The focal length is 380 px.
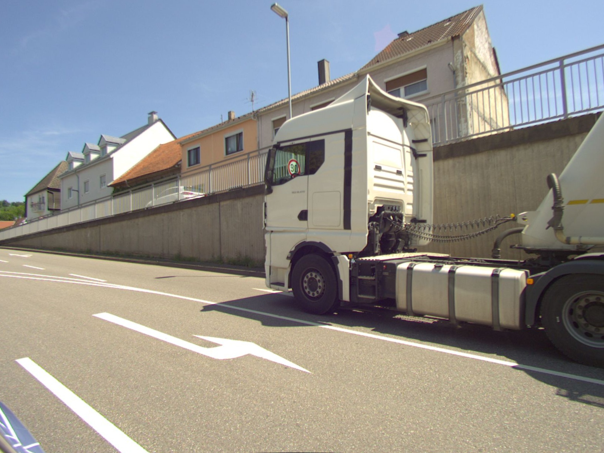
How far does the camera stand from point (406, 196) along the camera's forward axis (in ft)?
17.6

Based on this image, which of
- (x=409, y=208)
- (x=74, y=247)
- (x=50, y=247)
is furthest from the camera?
(x=50, y=247)

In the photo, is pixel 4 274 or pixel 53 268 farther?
pixel 53 268

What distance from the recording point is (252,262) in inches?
523

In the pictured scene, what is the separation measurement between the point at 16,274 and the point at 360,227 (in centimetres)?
1374

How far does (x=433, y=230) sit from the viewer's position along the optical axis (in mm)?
6787

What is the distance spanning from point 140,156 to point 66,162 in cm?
1210

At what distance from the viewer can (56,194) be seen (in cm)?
4811

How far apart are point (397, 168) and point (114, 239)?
2015 cm

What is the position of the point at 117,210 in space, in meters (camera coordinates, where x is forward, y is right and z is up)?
(21.46, -10.50, 0.88)

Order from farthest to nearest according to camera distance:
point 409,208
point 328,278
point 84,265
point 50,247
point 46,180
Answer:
1. point 46,180
2. point 50,247
3. point 84,265
4. point 328,278
5. point 409,208

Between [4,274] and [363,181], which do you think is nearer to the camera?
[363,181]

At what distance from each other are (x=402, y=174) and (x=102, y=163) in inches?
1560

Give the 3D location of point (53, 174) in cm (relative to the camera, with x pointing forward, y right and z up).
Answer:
(5157, -3412, 690)

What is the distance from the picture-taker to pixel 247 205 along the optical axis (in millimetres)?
13935

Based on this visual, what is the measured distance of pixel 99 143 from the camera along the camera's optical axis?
39.0 metres

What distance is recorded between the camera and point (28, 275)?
13.3m

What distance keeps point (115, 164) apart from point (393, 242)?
3792 centimetres

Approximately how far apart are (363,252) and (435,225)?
76.5 inches

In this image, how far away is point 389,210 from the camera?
5563 millimetres

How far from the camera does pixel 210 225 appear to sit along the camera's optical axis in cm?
1539

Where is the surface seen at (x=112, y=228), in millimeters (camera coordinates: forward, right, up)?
(21629, -10912, -87)
